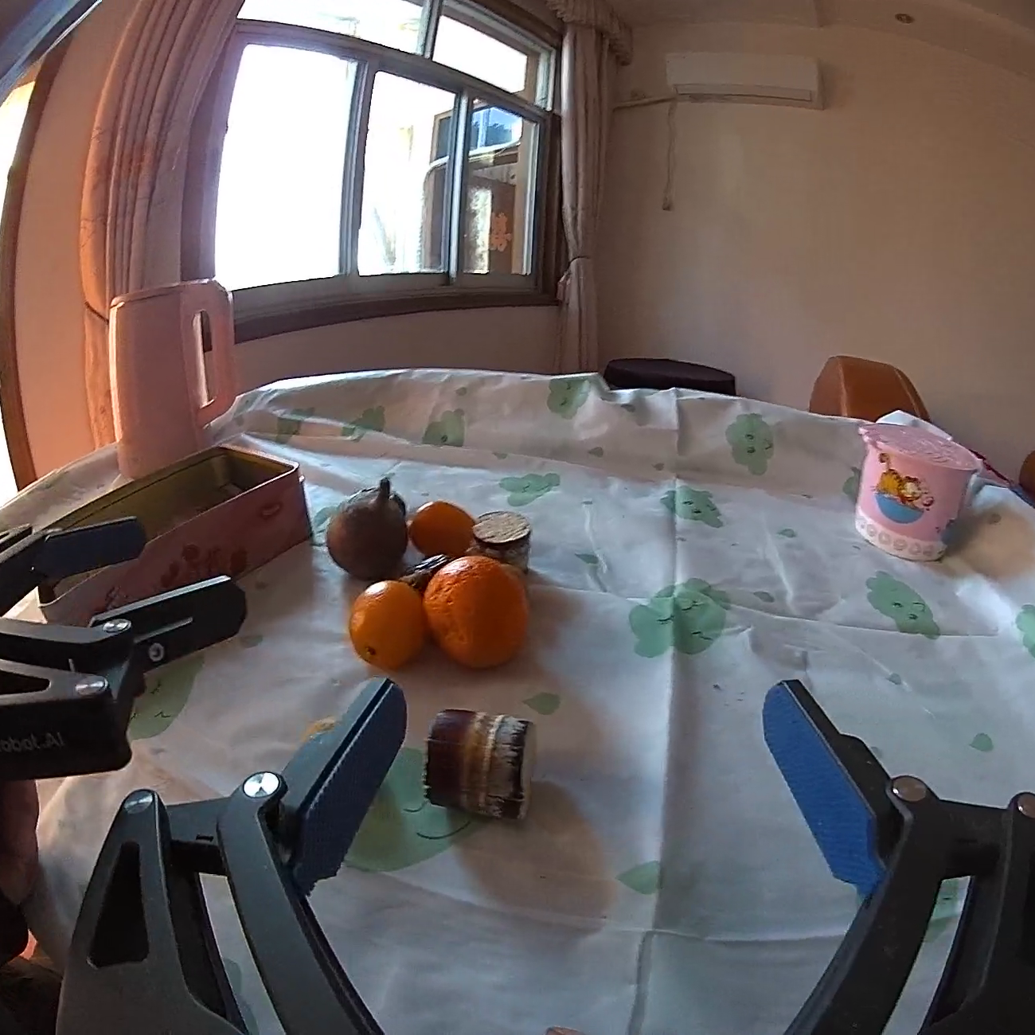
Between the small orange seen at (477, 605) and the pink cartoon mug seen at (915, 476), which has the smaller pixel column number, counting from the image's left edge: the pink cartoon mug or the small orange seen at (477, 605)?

the small orange

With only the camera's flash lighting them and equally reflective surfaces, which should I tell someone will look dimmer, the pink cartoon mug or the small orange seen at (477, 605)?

the pink cartoon mug

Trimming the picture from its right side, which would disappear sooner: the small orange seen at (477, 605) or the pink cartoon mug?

the pink cartoon mug

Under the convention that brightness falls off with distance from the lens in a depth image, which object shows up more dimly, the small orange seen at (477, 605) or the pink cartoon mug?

the pink cartoon mug

